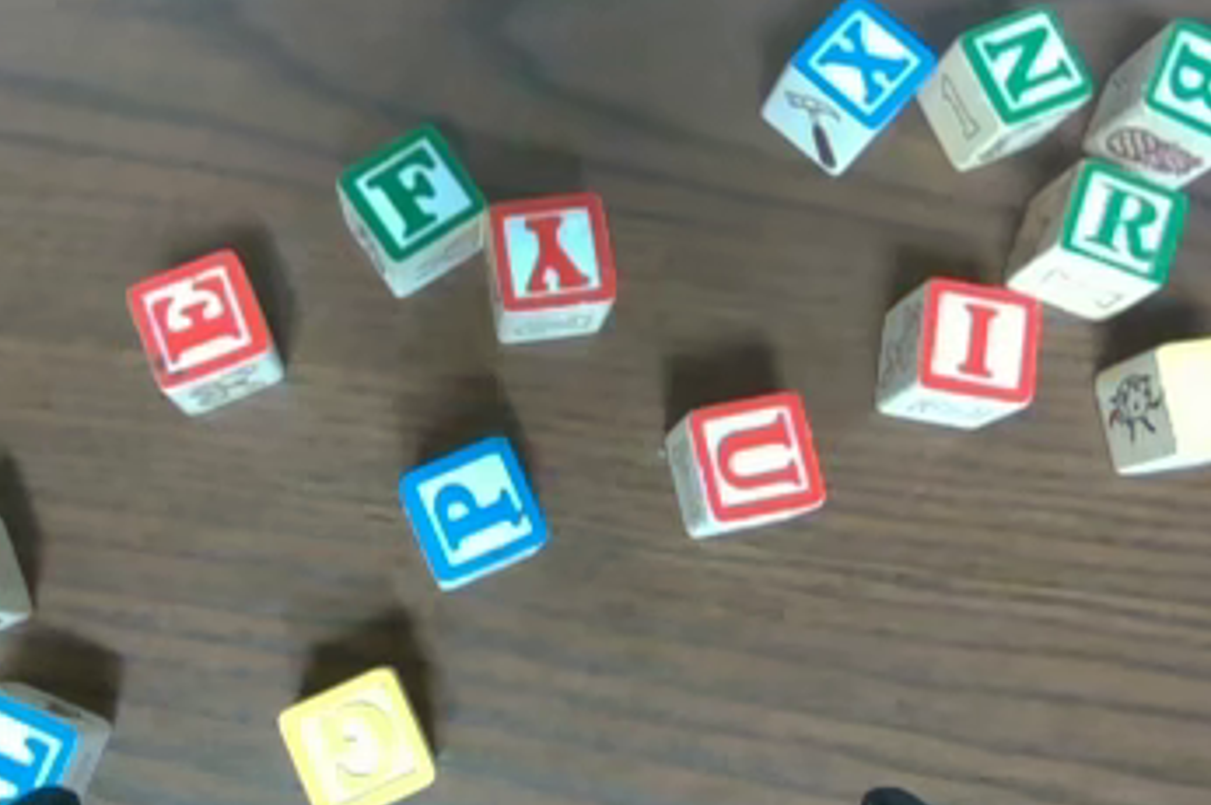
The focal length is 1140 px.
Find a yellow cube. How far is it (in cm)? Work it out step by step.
Pixel: (351, 729)
Endpoints: (297, 775), (415, 721)
Span in the image = sqrt((415 - 297)^2 + (775 - 721)^2) = 130 px
Actual span: about 3.1 cm
Depth = focal length * actual span / span in the image = 1140 * 3.1 / 130 = 27.2 cm
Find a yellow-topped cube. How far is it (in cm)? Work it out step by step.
Pixel: (1191, 397)
Endpoints: (1177, 345), (1205, 465)
Span in the image = sqrt((1205 - 1177)^2 + (465 - 345)^2) = 123 px
Actual span: about 3.2 cm
Depth = focal length * actual span / span in the image = 1140 * 3.2 / 123 = 29.7 cm
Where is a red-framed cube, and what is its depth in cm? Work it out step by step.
Pixel: (194, 309)
Endpoints: (179, 270), (229, 400)
Span in the image = sqrt((229 - 179)^2 + (400 - 270)^2) = 139 px
Actual span: about 3.6 cm
Depth = focal length * actual span / span in the image = 1140 * 3.6 / 139 = 29.5 cm
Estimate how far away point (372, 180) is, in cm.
29.9
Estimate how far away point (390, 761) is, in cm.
27.4
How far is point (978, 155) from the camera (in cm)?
32.5
